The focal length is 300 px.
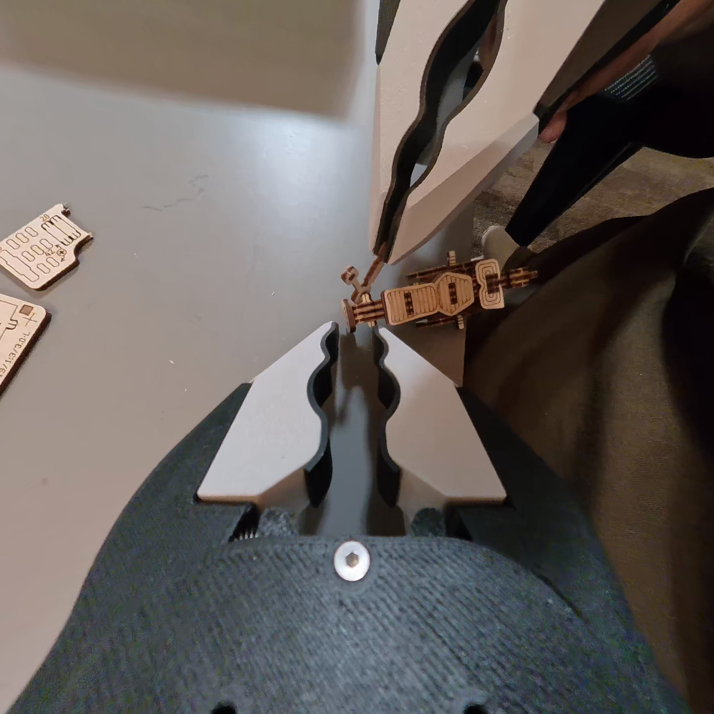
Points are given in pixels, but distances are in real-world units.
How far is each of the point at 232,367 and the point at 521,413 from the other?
15.0 centimetres

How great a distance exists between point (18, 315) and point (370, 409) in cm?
16.2

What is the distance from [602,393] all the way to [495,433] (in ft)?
0.327

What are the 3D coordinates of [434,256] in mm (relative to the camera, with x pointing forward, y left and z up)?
(181, -47, 61)

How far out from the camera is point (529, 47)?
8.6 cm

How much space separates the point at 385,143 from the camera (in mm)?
109

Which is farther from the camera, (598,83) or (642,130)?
(642,130)

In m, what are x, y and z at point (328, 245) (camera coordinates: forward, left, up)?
(0.170, 0.016, 0.063)

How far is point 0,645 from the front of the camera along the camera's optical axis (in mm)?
106

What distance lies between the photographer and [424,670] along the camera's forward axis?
0.040 metres

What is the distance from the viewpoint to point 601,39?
0.079 m

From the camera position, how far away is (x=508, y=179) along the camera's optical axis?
1181 millimetres

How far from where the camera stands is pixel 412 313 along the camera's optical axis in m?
0.128

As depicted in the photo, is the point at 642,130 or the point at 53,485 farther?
the point at 642,130

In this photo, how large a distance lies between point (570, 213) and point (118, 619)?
1.577m

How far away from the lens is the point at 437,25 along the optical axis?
0.095 metres

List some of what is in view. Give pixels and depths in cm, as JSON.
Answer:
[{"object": "grey tabletop", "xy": [193, 154], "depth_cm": 16.8}, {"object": "wooden model", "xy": [425, 305], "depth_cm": 12.8}]
